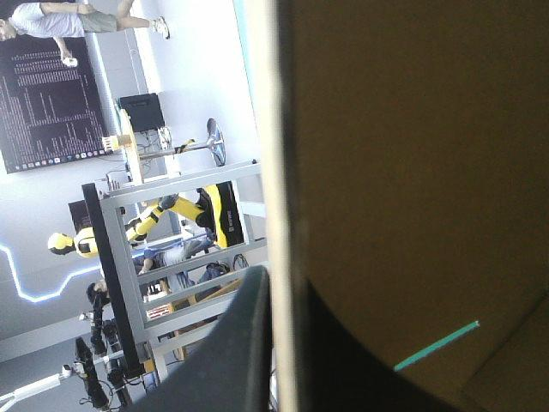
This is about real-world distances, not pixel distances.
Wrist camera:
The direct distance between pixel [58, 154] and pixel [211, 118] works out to 2.63 m.
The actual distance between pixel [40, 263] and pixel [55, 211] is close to 0.65 m.
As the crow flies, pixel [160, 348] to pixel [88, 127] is 4.08 m.
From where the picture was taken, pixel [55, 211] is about 5.17 m away.
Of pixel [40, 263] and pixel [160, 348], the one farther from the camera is pixel [40, 263].
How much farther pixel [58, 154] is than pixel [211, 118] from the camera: 1.62 m.
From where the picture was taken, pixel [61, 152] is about 5.17 m away.
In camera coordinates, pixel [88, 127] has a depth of 5.24 m.
